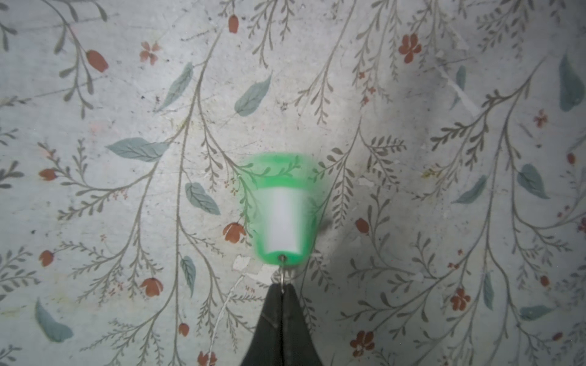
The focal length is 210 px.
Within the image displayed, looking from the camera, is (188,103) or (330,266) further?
(330,266)

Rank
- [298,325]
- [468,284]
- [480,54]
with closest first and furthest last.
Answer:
[298,325] → [480,54] → [468,284]

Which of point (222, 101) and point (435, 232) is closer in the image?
point (222, 101)

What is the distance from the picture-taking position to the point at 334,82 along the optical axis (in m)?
0.117

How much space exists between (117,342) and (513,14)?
0.986 ft

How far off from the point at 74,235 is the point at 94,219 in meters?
0.014

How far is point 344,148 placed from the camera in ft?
0.403

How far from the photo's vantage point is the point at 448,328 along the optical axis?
0.486 feet

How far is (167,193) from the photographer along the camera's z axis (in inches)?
4.56

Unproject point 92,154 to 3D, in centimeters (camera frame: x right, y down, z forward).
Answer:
(-10.1, -1.2, 10.9)

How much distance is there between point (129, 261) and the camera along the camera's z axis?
0.389 feet

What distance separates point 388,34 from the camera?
117 millimetres

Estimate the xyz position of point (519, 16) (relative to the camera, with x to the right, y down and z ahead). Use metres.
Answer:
(0.142, -0.090, 0.123)

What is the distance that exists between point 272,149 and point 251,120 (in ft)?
0.063

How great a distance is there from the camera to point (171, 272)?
0.400 feet

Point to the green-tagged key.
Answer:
(281,209)

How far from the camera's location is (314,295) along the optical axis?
0.134 meters
